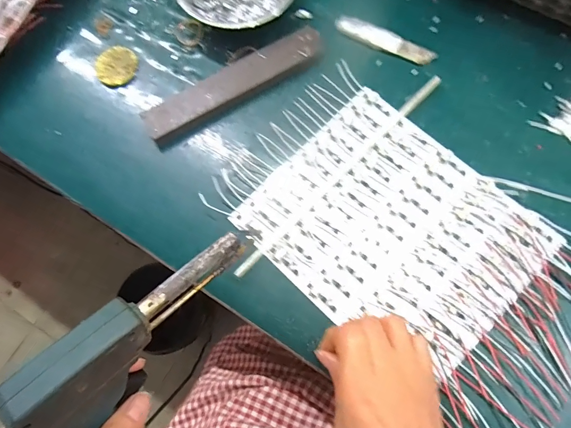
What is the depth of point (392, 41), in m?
0.396
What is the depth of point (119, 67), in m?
0.412
